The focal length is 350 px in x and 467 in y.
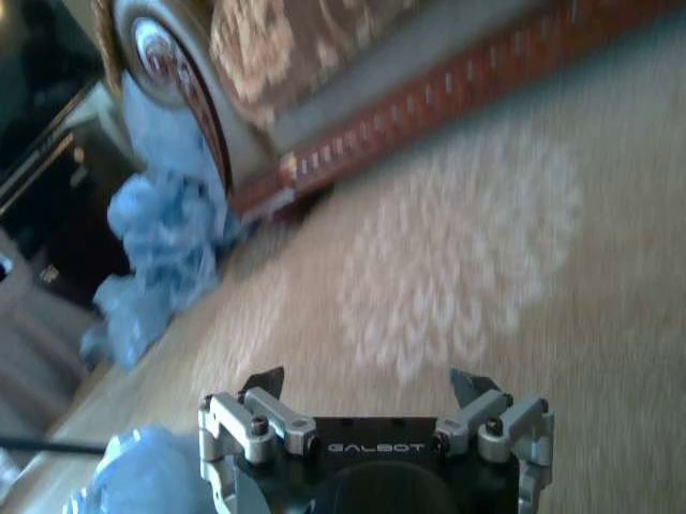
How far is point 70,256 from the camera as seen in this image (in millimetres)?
1830

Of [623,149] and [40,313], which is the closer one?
[623,149]

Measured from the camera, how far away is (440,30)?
597 mm

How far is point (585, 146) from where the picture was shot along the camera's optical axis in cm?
53.6

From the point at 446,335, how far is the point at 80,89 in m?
2.22

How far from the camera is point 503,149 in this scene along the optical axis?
25.79 inches

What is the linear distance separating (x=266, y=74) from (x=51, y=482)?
46.22 inches

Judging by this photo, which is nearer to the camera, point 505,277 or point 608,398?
point 608,398

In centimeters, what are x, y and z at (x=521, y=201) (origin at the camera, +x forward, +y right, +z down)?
(55.6, 28.0, -7.4)

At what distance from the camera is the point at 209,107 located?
880 millimetres

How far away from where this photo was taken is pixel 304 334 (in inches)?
28.24

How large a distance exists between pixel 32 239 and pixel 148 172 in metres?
0.81

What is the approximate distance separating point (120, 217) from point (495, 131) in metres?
1.21

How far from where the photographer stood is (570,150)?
0.55 m

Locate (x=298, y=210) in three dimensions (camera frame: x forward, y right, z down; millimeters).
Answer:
(1072, -146, -121)

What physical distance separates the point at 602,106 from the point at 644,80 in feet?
0.18

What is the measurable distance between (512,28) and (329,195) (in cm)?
58.6

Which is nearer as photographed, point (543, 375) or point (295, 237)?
point (543, 375)

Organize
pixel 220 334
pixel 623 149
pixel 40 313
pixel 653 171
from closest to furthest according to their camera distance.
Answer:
pixel 653 171, pixel 623 149, pixel 220 334, pixel 40 313

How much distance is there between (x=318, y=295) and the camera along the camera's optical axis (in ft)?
2.51

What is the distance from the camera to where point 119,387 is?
1.20m

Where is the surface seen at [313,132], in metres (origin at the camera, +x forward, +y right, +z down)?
(0.822, -0.077, -0.231)

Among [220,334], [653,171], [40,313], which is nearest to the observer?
[653,171]
